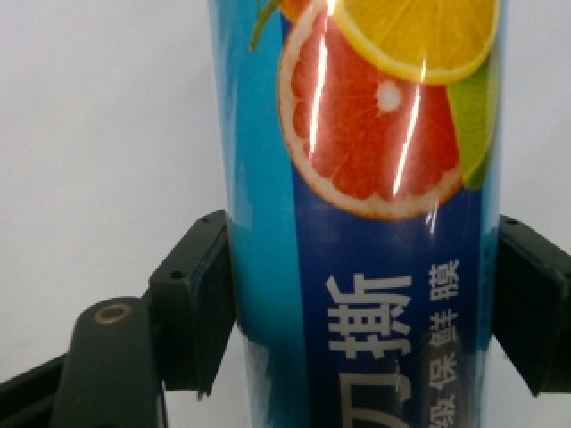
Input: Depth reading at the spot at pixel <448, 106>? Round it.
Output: 2 in
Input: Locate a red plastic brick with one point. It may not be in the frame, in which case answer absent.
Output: absent
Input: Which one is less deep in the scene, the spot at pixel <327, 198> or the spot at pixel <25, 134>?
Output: the spot at pixel <327, 198>
